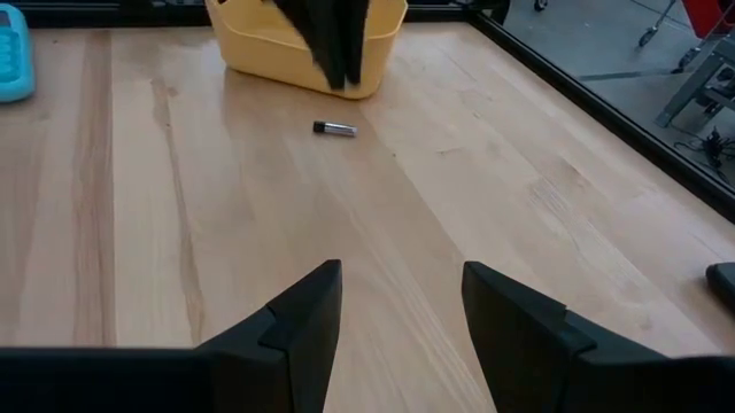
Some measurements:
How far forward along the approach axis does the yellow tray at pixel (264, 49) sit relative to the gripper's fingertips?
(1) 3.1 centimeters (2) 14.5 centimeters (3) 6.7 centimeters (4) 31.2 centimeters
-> (4) 31.2 centimeters
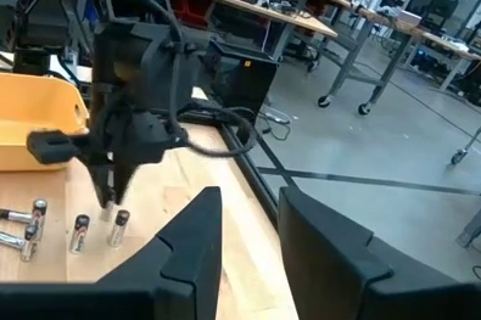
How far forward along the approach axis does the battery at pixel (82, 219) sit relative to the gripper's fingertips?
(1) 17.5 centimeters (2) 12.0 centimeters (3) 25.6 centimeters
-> (3) 25.6 centimeters
